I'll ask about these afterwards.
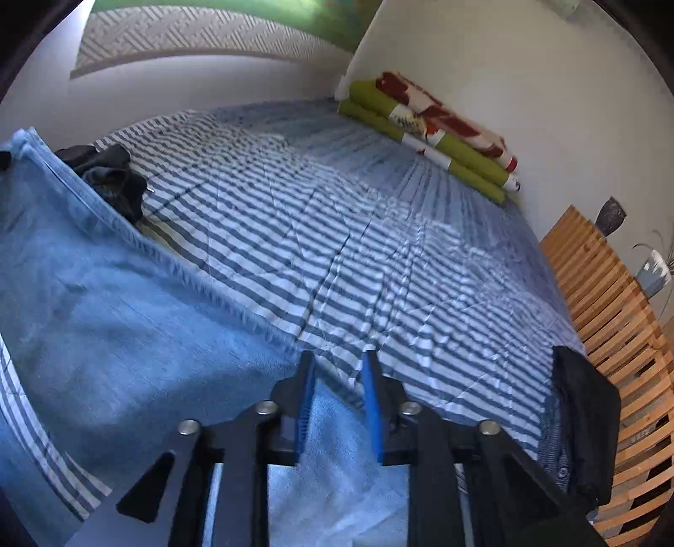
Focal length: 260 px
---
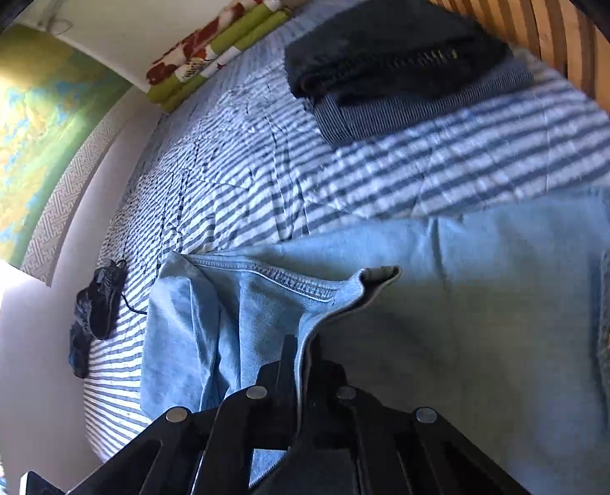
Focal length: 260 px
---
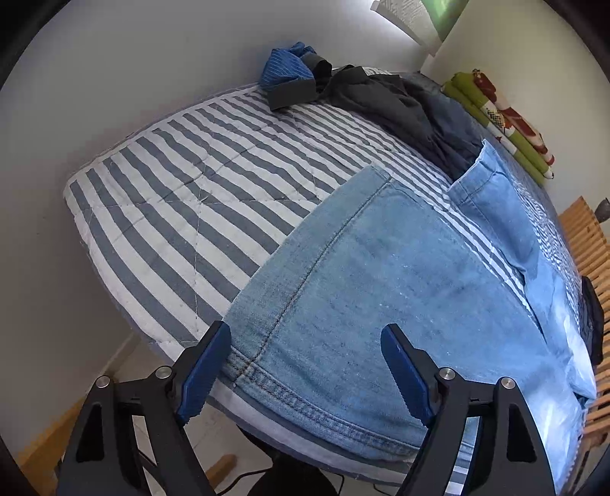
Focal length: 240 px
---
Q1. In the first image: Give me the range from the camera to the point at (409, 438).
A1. 2.7 inches.

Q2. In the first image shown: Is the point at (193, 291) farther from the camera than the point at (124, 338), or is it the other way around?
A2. The point at (193, 291).

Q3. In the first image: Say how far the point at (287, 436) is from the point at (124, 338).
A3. 8.5 inches.

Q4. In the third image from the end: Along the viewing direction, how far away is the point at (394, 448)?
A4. 2.6 inches.

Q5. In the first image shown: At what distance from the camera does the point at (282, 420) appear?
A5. 3.0 inches.

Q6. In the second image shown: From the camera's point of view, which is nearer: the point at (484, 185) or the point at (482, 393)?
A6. The point at (482, 393).

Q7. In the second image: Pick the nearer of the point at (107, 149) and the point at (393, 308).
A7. The point at (393, 308).

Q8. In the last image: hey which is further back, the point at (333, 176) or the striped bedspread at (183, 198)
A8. The point at (333, 176).

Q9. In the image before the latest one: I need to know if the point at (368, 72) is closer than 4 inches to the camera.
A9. No.

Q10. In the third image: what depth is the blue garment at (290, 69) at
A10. 8.6 inches.

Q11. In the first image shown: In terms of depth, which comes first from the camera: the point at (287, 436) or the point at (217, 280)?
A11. The point at (287, 436).

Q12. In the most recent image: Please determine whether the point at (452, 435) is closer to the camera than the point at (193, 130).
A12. Yes.

